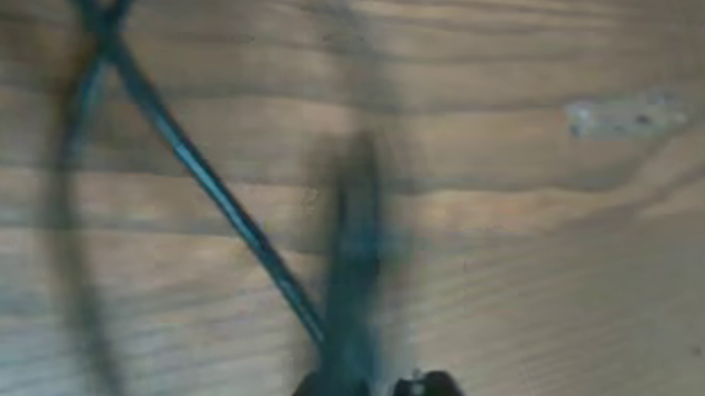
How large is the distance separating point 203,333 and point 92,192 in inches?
1.91

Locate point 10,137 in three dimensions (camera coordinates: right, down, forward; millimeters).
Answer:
(-79, -14, 172)

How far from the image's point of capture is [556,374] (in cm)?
28.7

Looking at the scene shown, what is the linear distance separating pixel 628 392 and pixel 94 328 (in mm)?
228

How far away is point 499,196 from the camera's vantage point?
0.868 feet

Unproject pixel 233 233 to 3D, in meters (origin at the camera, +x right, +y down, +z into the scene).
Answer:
(-0.033, 0.009, 0.206)

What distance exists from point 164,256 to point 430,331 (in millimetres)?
97

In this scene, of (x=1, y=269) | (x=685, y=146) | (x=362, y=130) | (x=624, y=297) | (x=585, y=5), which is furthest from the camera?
(x=685, y=146)

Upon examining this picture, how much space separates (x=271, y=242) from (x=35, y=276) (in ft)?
0.21

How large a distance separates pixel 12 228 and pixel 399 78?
121mm

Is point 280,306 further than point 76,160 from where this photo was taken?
Yes

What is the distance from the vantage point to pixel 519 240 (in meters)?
0.27

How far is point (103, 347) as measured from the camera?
0.19m

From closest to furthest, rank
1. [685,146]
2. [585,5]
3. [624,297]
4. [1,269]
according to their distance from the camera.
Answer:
1. [1,269]
2. [585,5]
3. [624,297]
4. [685,146]

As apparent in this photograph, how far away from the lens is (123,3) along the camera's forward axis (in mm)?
185

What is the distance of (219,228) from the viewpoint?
0.667 feet

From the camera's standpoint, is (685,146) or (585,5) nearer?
(585,5)

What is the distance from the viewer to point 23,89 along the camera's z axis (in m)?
0.17

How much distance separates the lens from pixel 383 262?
0.774 feet

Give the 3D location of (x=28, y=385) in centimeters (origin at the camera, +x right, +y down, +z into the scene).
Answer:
(-7.6, 4.4, 17.8)

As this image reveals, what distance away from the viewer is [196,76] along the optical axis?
19.7 centimetres

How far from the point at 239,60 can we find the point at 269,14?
0.02 m

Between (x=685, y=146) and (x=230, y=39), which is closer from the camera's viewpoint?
(x=230, y=39)
